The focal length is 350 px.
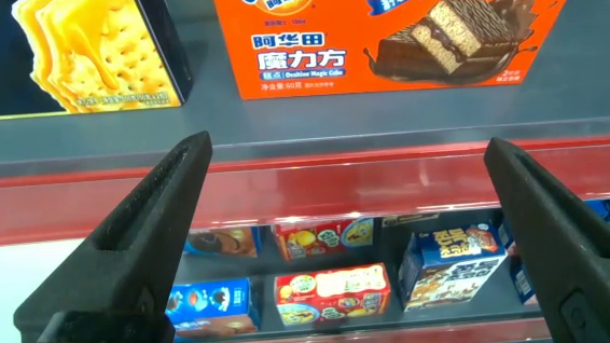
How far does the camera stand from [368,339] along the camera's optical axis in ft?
1.641

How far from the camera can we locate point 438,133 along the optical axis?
0.229 m

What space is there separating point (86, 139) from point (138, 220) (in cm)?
18.6

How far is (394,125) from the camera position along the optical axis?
233 millimetres

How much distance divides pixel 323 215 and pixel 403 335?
1.262 ft

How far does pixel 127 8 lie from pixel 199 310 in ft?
1.228

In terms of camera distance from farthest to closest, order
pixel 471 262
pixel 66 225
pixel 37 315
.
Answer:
1. pixel 471 262
2. pixel 66 225
3. pixel 37 315

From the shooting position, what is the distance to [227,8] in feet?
0.675

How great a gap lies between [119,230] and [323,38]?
0.584ft

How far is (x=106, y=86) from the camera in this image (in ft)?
0.798

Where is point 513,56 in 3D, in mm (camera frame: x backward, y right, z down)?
(-235, 143, -79)

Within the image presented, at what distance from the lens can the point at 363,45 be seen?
0.749ft

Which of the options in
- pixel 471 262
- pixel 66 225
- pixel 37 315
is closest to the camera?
pixel 37 315

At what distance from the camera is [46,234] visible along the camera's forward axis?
0.206 meters

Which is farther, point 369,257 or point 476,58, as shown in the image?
point 369,257

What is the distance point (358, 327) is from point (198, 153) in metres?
0.467

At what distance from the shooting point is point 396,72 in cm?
24.5

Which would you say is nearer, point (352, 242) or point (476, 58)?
point (476, 58)

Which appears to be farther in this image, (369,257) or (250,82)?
(369,257)

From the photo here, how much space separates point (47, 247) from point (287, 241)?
14.09 inches

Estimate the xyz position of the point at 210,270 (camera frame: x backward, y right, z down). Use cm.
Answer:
(-55.9, -14.6, 15.3)

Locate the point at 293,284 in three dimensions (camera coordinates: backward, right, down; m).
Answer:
(-0.469, -0.014, 0.148)

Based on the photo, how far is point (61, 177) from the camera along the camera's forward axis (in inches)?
9.12
